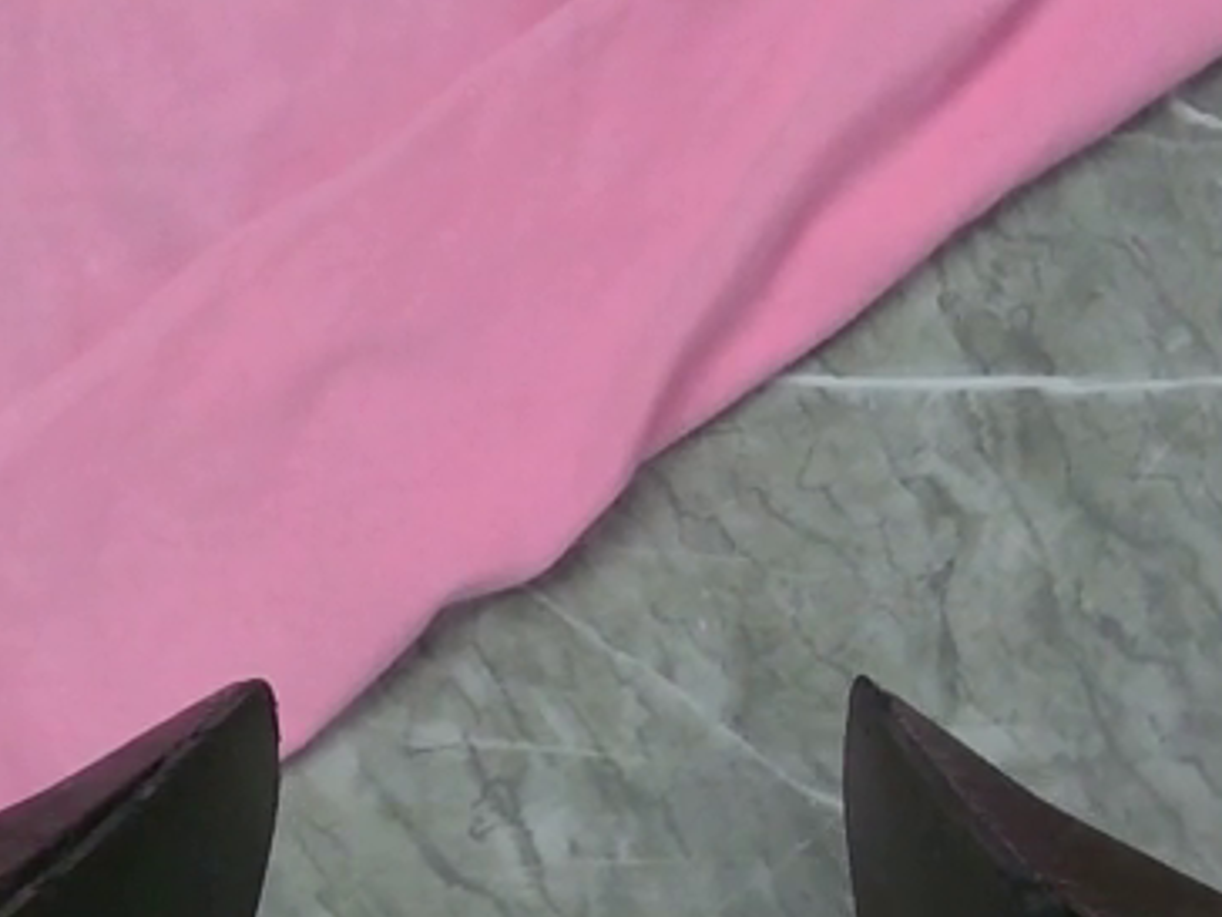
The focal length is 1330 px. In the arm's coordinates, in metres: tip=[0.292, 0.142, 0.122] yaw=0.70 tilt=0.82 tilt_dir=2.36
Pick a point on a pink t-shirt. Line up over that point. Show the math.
Pink t-shirt: at (146, 216)
Going straight down, the gripper lands at: (633, 612)
Error right in the image ≈ -0.098 m
Error up in the image ≈ 0.078 m
Image right, in the arm's axes = (cos(yaw), sin(yaw)) = (cos(0.70), sin(0.70)) = (0.765, 0.644)
Image up, in the arm's axes = (-sin(yaw), cos(yaw)) = (-0.644, 0.765)
Move = error right × image right + error up × image up = -0.098 × (0.765, 0.644) + 0.078 × (-0.644, 0.765) = (-0.125, -0.003) m
New position = tip + move = (0.292, 0.142) + (-0.125, -0.003) = (0.167, 0.139) m
Length of the move = √((-0.125)² + (-0.003)²) = 0.125 m
Lined up before the move (within 0.02 m)? 0.125 ≥ 0.02, so no
